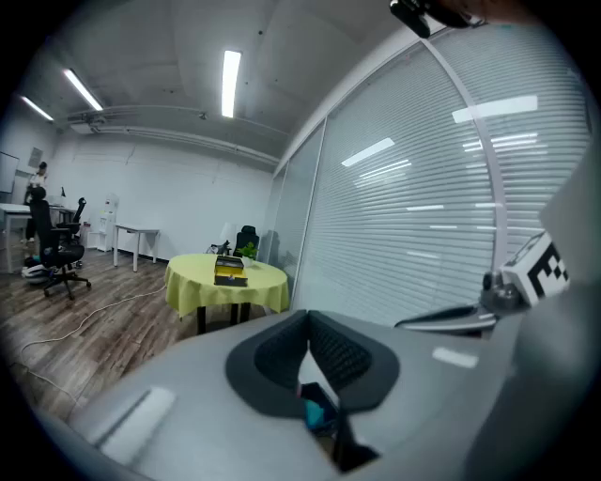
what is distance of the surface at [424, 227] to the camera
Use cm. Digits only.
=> 40.0
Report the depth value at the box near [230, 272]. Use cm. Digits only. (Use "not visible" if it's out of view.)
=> 95.7
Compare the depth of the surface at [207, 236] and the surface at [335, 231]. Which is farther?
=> surface at [207, 236]
